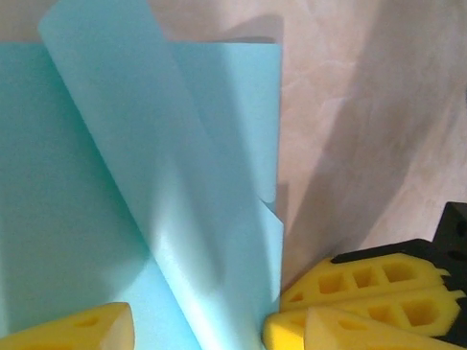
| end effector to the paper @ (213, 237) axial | 0.020 m |
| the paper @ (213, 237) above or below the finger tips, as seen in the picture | above |
